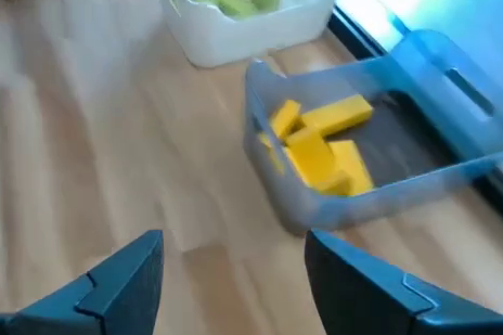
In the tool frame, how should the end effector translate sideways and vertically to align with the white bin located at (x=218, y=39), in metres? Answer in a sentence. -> The in-plane displacement from the gripper axis to the white bin located at (x=218, y=39) amounts to 0.003 m to the right and 0.067 m up.
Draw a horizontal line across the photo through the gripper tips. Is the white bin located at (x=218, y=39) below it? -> No.
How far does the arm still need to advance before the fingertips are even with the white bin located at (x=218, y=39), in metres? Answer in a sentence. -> The remaining forward travel before the fingers are even with the white bin is 0.304 m.
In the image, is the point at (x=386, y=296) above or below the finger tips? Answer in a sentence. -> In the image, the point at (x=386, y=296) is below the finger tips.
